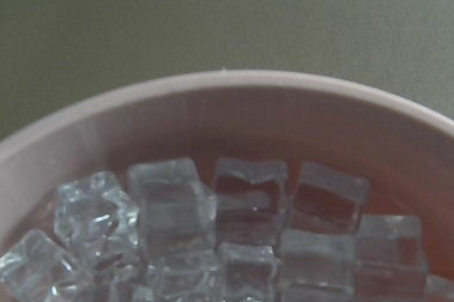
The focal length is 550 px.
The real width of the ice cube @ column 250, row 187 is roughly 0.022 m.
